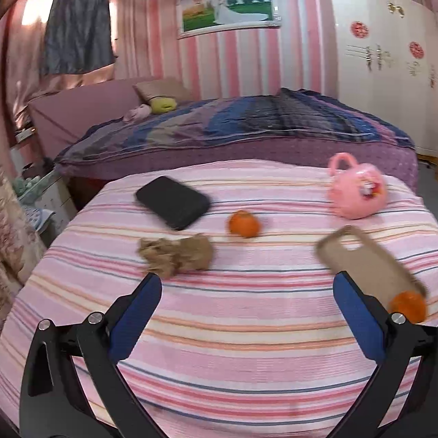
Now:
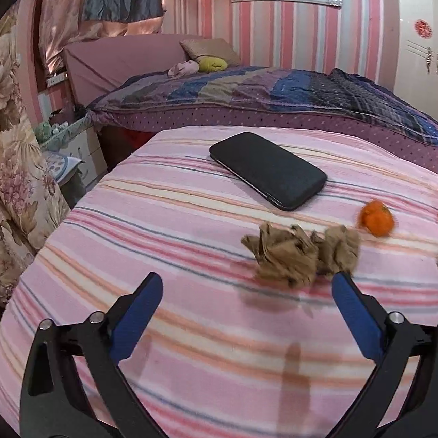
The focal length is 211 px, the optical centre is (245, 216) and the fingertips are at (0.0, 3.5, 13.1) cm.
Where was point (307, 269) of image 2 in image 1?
[166, 264]
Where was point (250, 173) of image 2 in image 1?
[157, 208]
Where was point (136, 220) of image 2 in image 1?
[87, 249]
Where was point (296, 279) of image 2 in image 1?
[159, 270]
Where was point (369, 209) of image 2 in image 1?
[233, 218]
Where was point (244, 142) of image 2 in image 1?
[157, 185]
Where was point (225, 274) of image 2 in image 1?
[131, 274]
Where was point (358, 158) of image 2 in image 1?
[248, 177]
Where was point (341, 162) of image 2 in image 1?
[231, 184]
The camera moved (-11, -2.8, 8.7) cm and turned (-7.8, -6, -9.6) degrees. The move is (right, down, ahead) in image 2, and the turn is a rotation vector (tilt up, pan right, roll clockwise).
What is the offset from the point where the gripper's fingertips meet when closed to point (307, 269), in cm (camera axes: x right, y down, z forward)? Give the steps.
Match in image 1: (166, 264)
Lens distortion: too large to triangulate
Estimated depth ≈ 13.7 cm
Right of the camera ≈ 4.2 cm
Down from the camera ≈ 3.7 cm
Offset = (right, down, depth) − fingertips = (4.2, 3.7, 13.7) − (0.0, 3.5, 13.1) = (4.2, 0.2, 0.6) cm
Between the fingers? maybe
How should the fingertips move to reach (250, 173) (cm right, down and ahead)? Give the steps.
Match in image 1: (157, 208)
Lens distortion: too large to triangulate
Estimated depth ≈ 24.5 cm
Right of the camera = (x − centre x) × depth ÷ focal length = (250 − 245) × 24.5 ÷ 211 = 0.6 cm
Down from the camera = (y − centre y) × depth ÷ focal length = (173 − 216) × 24.5 ÷ 211 = -5.0 cm
Offset = (right, down, depth) − fingertips = (0.6, -5.0, 24.5) − (0.0, 3.5, 13.1) = (0.6, -8.5, 11.4) cm
Between the fingers? no
